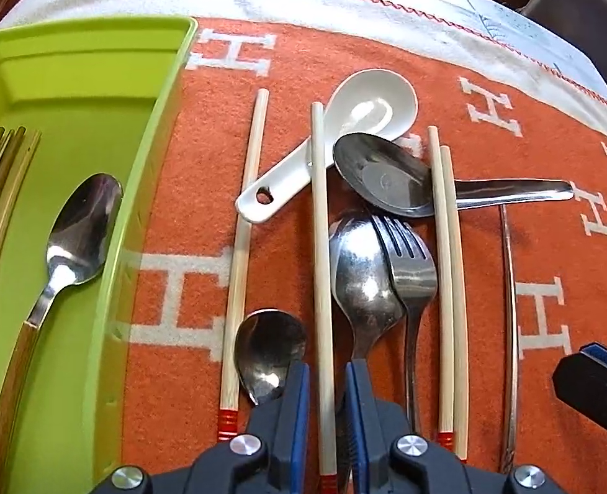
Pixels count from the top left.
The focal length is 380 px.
### What's nearer the camera in this picture, the pale wooden chopstick at (320, 251) or the wide steel spoon at (383, 176)? Format: JSON
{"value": "pale wooden chopstick"}

### Not the pixel distance, the real one: how far is the felt-like orange blanket at (558, 239) from the wood-handled steel spoon at (73, 239) (millimetres)? Format: JSON
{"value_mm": 246}

### Tell me by how much the point at (126, 140) is farther from the camera than the wood-handled steel spoon at (73, 239). Measure in millimetres. Format: JSON
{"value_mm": 36}

### Okay, how far behind the point at (531, 342) does the felt-like orange blanket at (558, 239) sit (millimetres)? Format: JSON
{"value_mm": 35}

